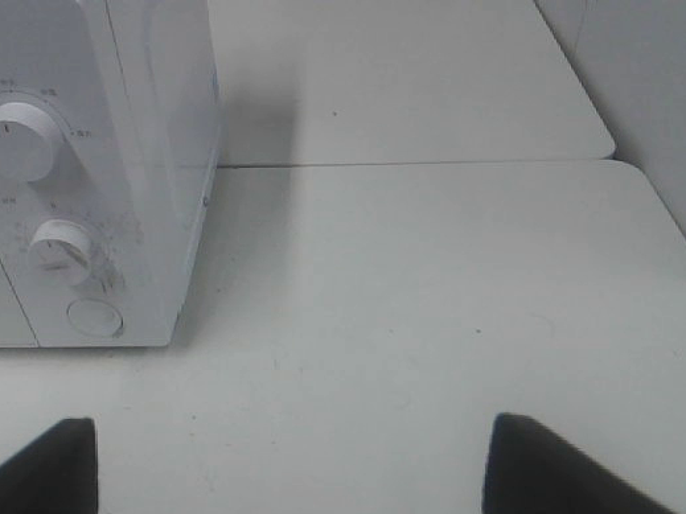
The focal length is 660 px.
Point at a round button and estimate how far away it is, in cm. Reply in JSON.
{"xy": [94, 317], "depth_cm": 43.5}
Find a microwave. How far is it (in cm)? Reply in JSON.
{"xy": [46, 131], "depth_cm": 32.8}
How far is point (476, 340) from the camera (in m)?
0.472
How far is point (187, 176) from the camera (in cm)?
49.4
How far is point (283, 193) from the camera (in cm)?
60.8
